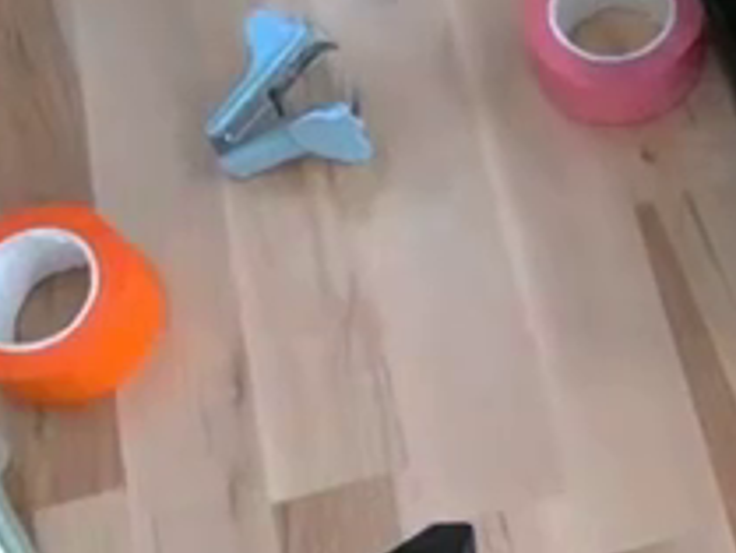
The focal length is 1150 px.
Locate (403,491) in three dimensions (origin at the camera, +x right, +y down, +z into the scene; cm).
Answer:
(1.2, 6.7, 35.6)

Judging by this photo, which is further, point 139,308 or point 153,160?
point 153,160

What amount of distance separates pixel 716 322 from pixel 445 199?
10.3 cm

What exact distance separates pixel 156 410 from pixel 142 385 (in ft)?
0.03

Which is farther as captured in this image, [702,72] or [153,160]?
[153,160]

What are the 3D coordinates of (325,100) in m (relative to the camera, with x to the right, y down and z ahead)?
(-0.012, -0.062, 0.427)

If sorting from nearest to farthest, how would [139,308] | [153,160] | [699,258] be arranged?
[699,258] < [139,308] < [153,160]

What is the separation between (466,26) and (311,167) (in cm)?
7.7

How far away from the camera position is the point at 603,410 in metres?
0.35

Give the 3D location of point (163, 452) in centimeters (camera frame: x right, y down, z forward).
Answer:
(-6.2, 5.7, 38.3)

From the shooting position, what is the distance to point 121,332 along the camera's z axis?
0.39 m

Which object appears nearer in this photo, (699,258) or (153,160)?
(699,258)

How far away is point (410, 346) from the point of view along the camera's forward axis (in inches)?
14.81

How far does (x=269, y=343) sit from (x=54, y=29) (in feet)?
0.53

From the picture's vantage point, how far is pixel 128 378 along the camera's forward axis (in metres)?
0.40

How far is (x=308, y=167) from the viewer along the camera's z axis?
1.368 ft

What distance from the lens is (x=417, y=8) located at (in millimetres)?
436

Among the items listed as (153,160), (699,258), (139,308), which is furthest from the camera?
(153,160)

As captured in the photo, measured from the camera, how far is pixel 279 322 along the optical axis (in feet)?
1.29

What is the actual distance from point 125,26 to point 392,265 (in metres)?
0.15

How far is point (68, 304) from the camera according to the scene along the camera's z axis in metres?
0.41

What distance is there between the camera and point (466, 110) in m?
0.41

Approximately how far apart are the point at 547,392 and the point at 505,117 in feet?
0.34
